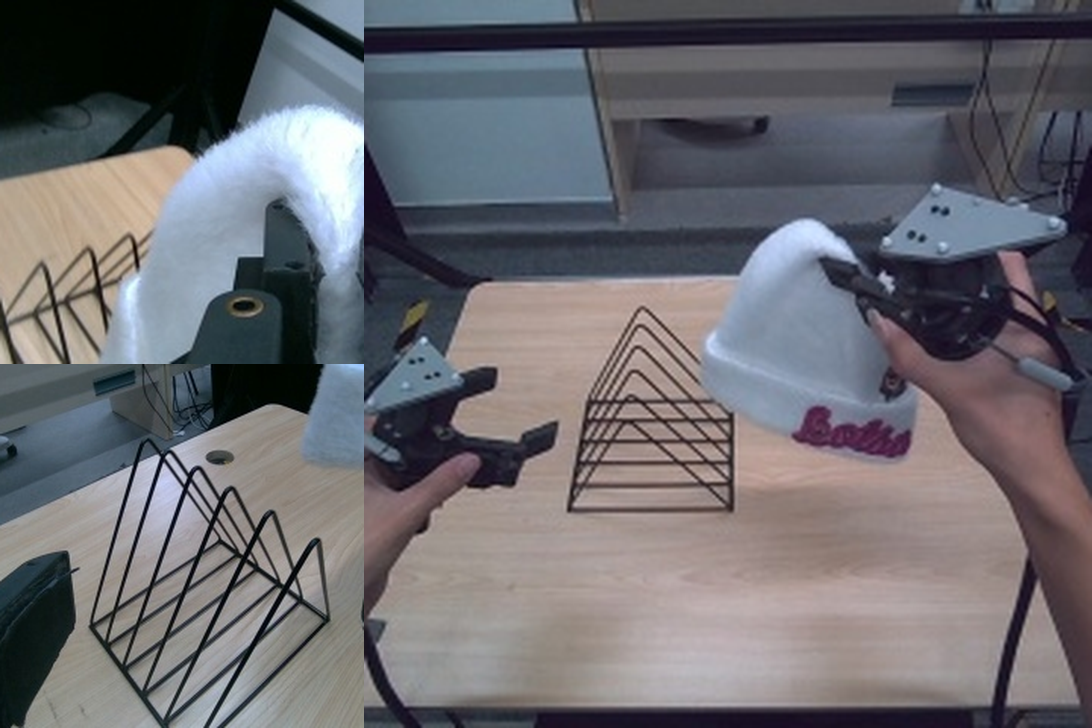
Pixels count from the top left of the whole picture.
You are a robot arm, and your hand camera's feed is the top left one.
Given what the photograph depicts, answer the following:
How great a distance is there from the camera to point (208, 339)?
2.43 inches

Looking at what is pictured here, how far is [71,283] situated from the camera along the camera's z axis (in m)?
0.543

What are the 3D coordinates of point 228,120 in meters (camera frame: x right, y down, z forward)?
(0.188, -0.242, 1.866)

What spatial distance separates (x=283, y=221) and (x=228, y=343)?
0.145 ft

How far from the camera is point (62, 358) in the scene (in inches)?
18.43

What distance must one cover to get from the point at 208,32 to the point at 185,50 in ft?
1.388

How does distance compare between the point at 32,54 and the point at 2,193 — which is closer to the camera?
the point at 2,193

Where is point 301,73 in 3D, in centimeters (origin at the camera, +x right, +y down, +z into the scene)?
(43.7, -40.0, 168.1)

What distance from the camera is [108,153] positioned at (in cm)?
176.9

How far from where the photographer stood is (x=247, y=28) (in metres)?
1.626

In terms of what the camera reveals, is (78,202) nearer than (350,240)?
No

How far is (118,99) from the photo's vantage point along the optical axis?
2167mm

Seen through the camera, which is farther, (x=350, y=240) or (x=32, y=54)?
(x=32, y=54)

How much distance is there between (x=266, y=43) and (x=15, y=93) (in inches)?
35.36

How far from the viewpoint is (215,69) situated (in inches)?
67.64

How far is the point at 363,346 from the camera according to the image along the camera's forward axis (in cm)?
8.3

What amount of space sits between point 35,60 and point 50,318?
4.432 ft
